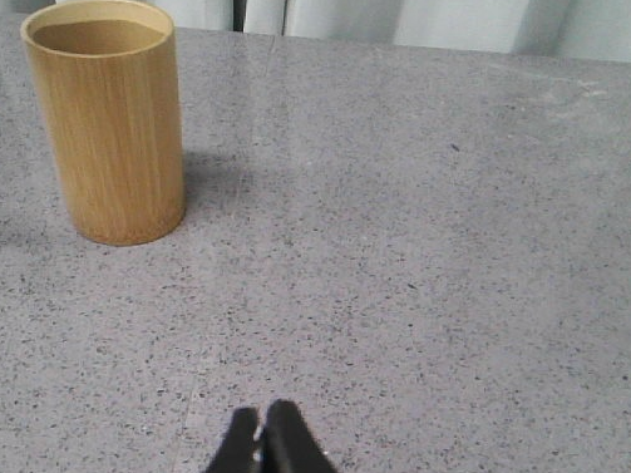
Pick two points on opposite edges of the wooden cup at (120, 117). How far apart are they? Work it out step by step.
Physical size ≈ 7.4 cm
Endpoints: (49, 136), (178, 102)
Size in pixels = √((178 - 49)² + (136 - 102)²) = 133 px
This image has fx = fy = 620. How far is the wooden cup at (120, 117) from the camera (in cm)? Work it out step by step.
Depth = focal length · physical size / size in pixels = 620 · 7.4 / 133 = 34.5 cm
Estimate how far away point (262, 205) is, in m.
0.443
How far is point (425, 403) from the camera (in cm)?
32.6
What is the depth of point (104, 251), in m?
0.398
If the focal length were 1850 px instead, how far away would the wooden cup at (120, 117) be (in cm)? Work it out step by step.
Depth = focal length · physical size / size in pixels = 1850 · 7.4 / 133 = 102.9 cm
